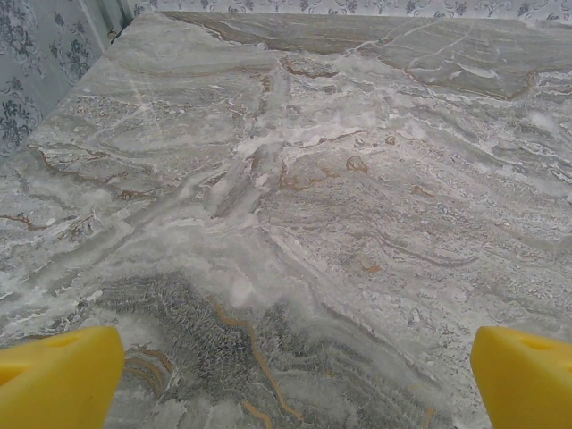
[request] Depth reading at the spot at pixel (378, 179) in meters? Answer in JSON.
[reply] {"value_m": 0.216}
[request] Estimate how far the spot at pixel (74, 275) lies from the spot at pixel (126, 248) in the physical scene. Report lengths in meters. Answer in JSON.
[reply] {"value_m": 0.028}
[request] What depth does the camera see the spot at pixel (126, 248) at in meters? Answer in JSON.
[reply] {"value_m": 0.191}
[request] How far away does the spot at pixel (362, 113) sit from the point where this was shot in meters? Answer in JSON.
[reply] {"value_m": 0.258}
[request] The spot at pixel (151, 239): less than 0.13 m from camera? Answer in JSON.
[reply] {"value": false}
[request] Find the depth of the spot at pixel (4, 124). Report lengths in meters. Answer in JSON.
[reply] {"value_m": 0.309}
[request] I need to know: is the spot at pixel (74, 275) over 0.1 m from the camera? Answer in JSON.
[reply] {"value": true}
